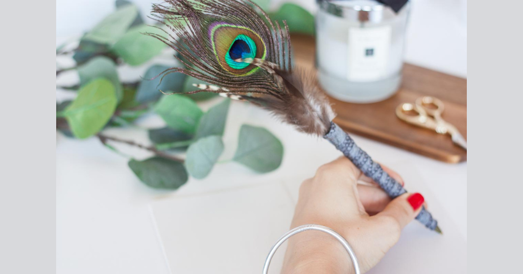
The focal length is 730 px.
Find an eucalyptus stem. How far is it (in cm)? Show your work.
Location: (140, 145)
Edge pixels: (96, 135), (183, 160)
Apparent size = sqrt((183 - 96)^2 + (160 - 135)^2) = 91 px
Physical size ≈ 9.7 cm
Distance = focal length * physical size / apparent size = 730 * 9.7 / 91 = 77.8 cm
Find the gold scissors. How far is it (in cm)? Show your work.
Location: (426, 118)
Edge pixels: (401, 104), (466, 140)
Apparent size = sqrt((466 - 401)^2 + (140 - 104)^2) = 74 px
Physical size ≈ 8.5 cm
Distance = focal length * physical size / apparent size = 730 * 8.5 / 74 = 83.9 cm
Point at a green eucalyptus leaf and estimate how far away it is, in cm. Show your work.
Location: (91, 108)
Edge pixels: (74, 135), (109, 82)
Apparent size = sqrt((109 - 74)^2 + (135 - 82)^2) = 64 px
Physical size ≈ 6.8 cm
Distance = focal length * physical size / apparent size = 730 * 6.8 / 64 = 77.6 cm
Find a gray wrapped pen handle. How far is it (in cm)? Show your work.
Location: (372, 169)
Edge pixels: (330, 130), (438, 231)
Apparent size = sqrt((438 - 330)^2 + (231 - 130)^2) = 148 px
Physical size ≈ 13.5 cm
Distance = focal length * physical size / apparent size = 730 * 13.5 / 148 = 66.6 cm
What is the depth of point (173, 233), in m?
0.71
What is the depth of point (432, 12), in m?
1.07
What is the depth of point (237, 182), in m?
0.78
